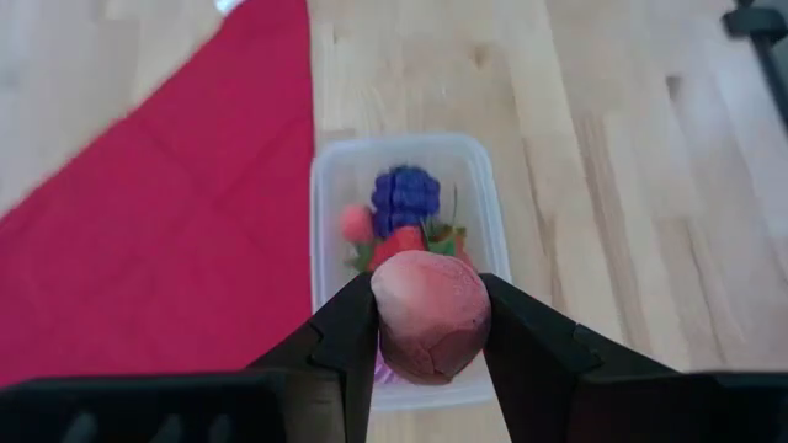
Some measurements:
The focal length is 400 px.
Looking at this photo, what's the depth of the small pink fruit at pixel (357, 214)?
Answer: I'd say 28.7 centimeters.
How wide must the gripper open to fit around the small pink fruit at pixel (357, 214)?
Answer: It measures about 2.4 centimeters.
